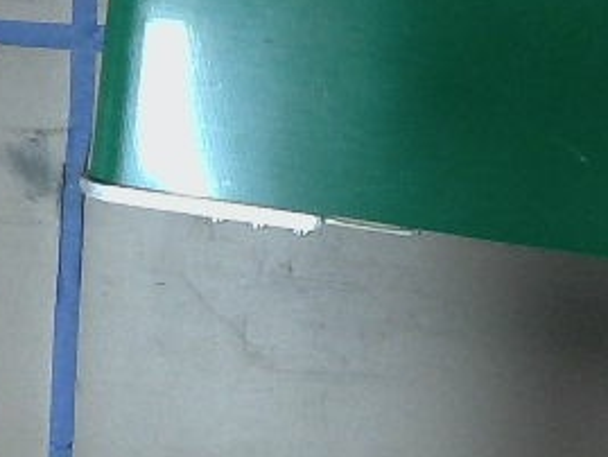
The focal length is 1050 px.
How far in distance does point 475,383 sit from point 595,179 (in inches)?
4.95

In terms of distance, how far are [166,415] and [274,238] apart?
89 millimetres

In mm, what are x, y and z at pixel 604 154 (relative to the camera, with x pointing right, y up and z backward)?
(97, 23, -332)

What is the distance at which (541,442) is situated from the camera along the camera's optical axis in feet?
1.424

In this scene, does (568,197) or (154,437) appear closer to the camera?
(568,197)

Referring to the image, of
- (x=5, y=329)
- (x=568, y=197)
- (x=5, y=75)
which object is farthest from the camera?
(x=5, y=329)

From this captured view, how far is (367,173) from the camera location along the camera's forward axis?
34.0 centimetres

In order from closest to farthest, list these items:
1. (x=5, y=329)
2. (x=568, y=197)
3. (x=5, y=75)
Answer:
1. (x=568, y=197)
2. (x=5, y=75)
3. (x=5, y=329)

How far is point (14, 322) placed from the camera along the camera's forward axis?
1.450 feet

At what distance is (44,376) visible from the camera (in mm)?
447

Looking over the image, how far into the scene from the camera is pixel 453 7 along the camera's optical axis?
1.071ft

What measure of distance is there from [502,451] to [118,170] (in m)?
0.201

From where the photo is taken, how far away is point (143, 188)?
34.7cm

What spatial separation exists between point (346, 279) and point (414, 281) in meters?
0.027

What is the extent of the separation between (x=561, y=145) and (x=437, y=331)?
0.119m

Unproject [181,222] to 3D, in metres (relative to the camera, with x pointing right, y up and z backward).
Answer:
(-0.049, 0.003, -0.424)

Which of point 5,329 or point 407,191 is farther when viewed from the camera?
point 5,329

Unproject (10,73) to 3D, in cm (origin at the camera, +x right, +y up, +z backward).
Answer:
(-11.7, 6.2, -41.5)

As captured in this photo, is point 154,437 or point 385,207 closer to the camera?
point 385,207

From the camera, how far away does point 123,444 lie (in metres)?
0.451

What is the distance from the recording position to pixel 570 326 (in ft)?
1.380

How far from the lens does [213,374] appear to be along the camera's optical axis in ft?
1.443
